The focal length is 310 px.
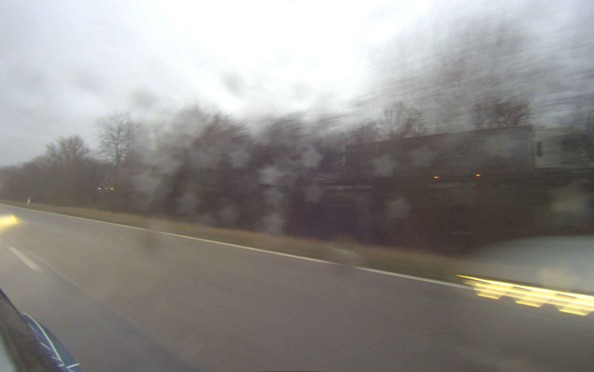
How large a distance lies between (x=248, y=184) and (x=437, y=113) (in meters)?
8.94

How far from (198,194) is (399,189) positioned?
11.1 meters

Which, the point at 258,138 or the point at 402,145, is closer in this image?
the point at 402,145

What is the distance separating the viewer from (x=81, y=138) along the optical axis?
54808 millimetres

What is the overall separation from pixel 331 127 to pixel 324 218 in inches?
135

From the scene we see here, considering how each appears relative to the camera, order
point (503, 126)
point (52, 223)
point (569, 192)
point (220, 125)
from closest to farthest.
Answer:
point (569, 192), point (503, 126), point (52, 223), point (220, 125)

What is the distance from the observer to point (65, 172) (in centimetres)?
3753

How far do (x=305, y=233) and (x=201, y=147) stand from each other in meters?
8.32

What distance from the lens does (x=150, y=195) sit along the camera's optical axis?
21356 millimetres

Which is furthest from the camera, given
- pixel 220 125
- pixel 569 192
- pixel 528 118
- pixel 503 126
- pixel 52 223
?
pixel 220 125

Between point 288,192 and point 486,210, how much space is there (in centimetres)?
724

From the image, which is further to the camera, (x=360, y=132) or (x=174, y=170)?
(x=174, y=170)

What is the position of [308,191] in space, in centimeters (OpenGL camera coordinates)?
(64, -24, -1222)

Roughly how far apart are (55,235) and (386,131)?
11879 millimetres

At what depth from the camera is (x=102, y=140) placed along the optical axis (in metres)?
38.7

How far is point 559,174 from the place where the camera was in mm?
7507

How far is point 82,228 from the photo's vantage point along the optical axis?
1270 cm

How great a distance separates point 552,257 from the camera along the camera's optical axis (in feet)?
24.1

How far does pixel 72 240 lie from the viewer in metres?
9.58

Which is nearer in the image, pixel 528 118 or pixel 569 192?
pixel 569 192

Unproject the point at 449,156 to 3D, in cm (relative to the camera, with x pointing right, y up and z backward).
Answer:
(476, 84, -937)

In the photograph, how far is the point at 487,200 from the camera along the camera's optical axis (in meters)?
10.7

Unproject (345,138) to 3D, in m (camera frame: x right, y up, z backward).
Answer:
(2.01, 1.71, -11.72)
